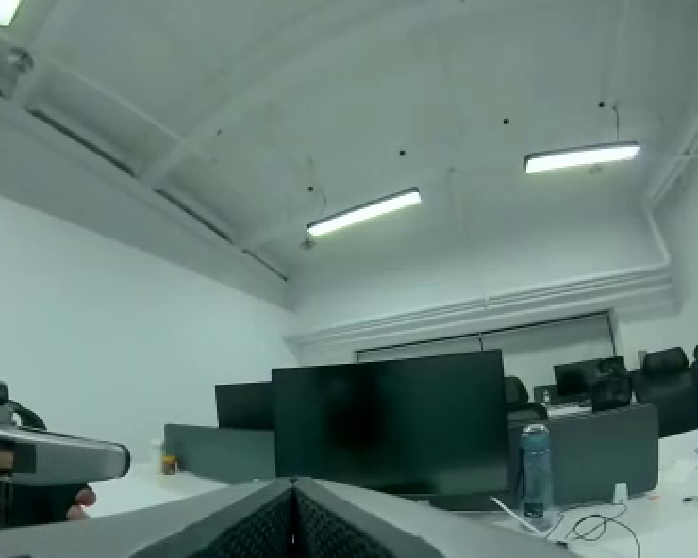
Estimate depth: the spot at (168, 451).
=> about 1.2 m
What's the distance to the monitor located at (389, 425) from the camera position?
=> about 0.7 m
Where along the depth axis is the spot at (470, 163), counting from the camera?
=> about 3.2 m
Work out how far the spot at (134, 262) is from the camera's viewpoint.
=> about 2.3 m
From this vantage point, how far off is the spot at (231, 327)?
=> about 3.3 m
What is the distance between the spot at (506, 257) and the monitor located at (389, 425), measured point to point?
=> about 3.6 m
what is distance of the spot at (506, 257) to the camera
=> about 3.6 m
